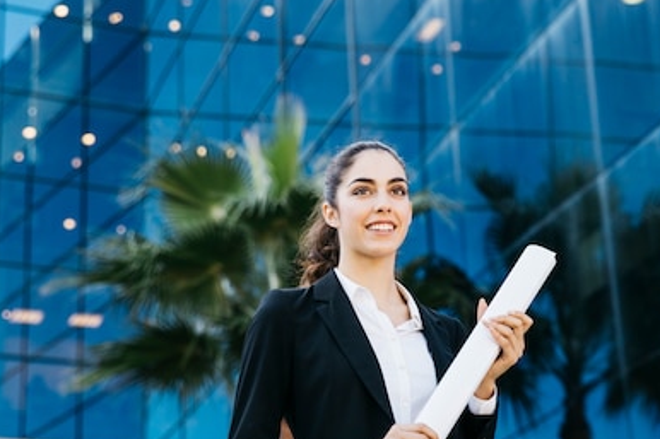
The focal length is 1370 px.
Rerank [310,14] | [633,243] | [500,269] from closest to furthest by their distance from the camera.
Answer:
[633,243] < [500,269] < [310,14]

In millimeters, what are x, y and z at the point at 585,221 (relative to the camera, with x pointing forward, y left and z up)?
(11152, -2097, -14)

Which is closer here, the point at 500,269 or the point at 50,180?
the point at 500,269

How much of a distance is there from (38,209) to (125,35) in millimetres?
3431

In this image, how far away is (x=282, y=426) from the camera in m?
2.18

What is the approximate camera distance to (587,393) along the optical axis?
35.3 ft

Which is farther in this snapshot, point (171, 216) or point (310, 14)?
point (310, 14)

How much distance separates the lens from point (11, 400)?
20.3 m

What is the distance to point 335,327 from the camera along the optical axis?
2175 mm

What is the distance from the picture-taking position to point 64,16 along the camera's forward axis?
2225 centimetres

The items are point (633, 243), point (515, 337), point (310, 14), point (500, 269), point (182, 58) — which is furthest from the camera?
point (182, 58)

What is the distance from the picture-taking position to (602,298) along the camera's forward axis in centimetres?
1068

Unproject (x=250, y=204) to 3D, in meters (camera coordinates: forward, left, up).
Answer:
(11.53, 0.67, 0.13)

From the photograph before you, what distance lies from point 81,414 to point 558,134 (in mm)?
10977

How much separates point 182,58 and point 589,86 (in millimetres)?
11638

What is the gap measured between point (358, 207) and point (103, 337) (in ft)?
62.3

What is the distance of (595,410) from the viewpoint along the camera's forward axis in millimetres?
10606

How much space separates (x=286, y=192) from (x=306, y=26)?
734 centimetres

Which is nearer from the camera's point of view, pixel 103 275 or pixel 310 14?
pixel 103 275

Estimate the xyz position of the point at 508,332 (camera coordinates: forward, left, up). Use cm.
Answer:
(203, -27, -17)

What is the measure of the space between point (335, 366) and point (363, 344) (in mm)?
59

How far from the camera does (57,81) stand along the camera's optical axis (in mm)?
21848

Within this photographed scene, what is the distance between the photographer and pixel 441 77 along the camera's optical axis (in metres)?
14.4
